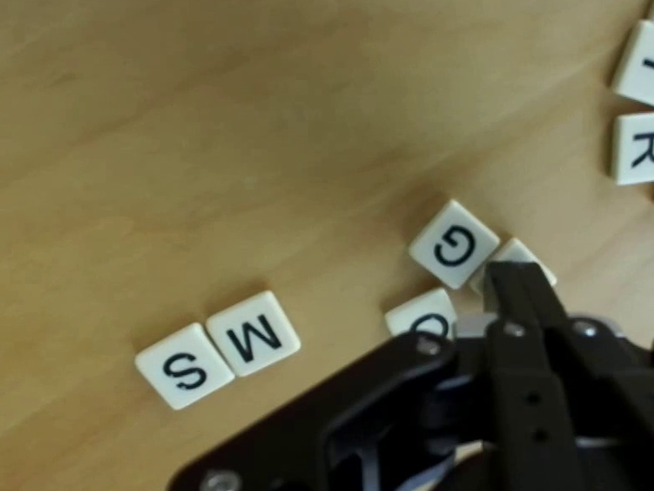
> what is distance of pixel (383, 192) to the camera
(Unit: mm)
157
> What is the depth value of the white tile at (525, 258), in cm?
16.6
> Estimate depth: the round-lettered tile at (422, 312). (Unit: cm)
16.7
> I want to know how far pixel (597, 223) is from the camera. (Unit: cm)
16.8
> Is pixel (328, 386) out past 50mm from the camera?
Yes
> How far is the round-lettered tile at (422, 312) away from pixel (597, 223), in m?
0.056
